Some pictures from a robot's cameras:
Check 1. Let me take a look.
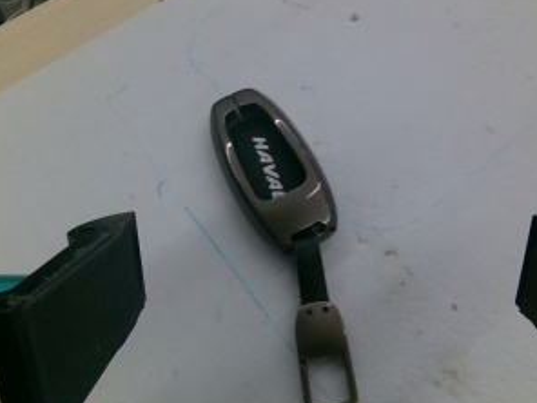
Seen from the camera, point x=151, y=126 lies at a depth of 9 in.
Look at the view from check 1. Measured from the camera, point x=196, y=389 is 6 in away.
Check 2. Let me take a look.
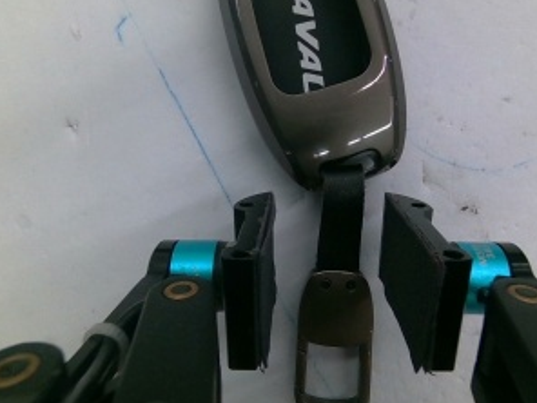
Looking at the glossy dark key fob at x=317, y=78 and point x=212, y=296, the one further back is the glossy dark key fob at x=317, y=78.
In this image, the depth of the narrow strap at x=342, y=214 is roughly 4 in.
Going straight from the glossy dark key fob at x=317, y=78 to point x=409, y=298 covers 2 in.
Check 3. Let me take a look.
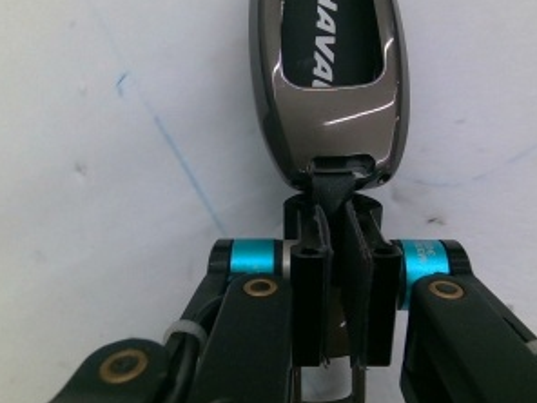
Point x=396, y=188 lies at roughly 5 in from the camera.
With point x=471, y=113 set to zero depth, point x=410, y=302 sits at -2 in.
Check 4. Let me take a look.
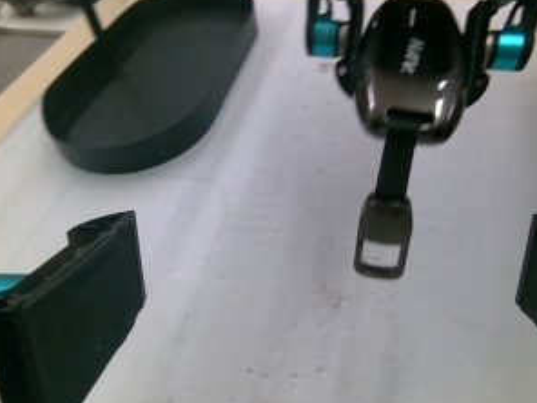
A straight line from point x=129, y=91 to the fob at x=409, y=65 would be 13 in long.
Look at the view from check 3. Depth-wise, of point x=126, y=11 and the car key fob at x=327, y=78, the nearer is the car key fob at x=327, y=78.
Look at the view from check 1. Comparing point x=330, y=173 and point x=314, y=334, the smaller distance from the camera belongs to point x=314, y=334.
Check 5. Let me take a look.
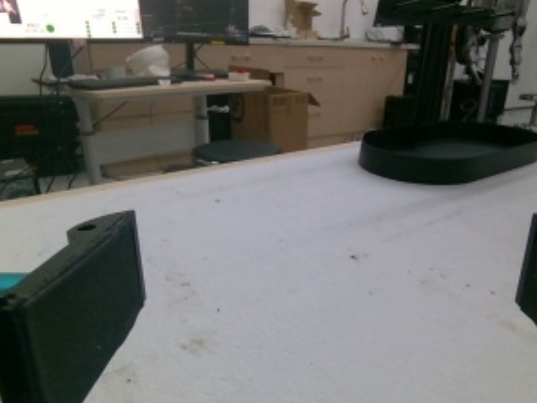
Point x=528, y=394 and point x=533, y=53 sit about 196 in from each other.
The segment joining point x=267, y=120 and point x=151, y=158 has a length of 28 in.
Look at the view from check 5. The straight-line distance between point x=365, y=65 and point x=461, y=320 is 130 in.
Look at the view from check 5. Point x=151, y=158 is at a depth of 86 in.
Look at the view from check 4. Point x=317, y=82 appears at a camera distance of 15 in.
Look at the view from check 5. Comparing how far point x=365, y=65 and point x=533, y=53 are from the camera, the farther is point x=533, y=53.
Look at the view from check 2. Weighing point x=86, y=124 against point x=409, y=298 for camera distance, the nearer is point x=409, y=298.
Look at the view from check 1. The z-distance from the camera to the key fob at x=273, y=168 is 7 in.
